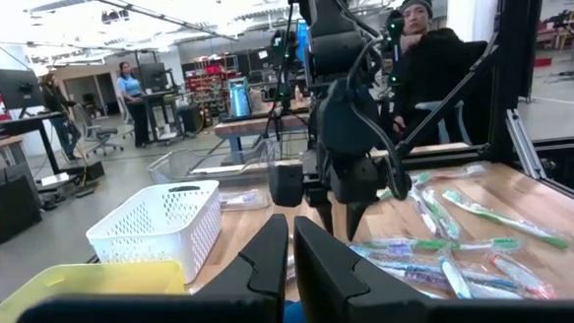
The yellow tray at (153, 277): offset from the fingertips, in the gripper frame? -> The fingertips will meet the yellow tray at (153, 277) after a gripper-frame move of 14.2 cm to the left, 18.5 cm down and 22.4 cm forward.
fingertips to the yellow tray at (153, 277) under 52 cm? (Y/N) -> Y
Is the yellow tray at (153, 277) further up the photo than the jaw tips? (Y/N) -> N.
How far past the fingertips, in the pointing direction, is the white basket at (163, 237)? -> Looks like 26.9 cm.
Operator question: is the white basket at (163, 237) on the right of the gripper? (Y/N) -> N
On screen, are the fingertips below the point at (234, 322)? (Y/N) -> N.
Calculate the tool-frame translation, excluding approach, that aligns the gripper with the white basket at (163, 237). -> The gripper should go 13.9 cm to the left and 15.8 cm down.
